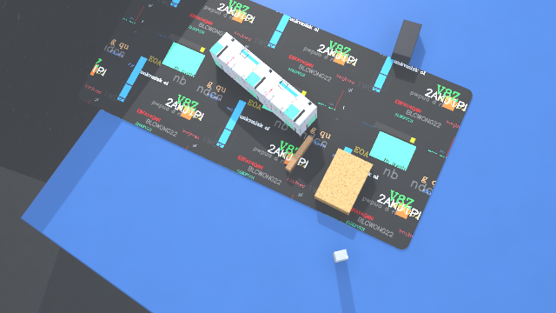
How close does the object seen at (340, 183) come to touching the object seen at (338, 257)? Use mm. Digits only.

51

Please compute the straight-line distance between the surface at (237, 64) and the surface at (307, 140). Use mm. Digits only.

149

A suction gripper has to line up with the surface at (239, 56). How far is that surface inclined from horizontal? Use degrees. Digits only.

0

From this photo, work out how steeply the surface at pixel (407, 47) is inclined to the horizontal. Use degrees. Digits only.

0

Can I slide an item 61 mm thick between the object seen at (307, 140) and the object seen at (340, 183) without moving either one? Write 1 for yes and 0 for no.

0

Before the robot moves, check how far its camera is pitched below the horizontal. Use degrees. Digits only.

76

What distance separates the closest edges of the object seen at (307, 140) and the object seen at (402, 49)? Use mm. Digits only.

173

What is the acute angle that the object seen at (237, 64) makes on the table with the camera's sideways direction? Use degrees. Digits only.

42

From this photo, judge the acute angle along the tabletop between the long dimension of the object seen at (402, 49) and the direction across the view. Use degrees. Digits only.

70

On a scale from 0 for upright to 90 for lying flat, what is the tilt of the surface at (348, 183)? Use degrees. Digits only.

90

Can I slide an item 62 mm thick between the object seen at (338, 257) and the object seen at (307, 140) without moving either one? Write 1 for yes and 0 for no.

1

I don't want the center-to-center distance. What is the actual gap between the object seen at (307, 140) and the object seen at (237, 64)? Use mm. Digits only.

11

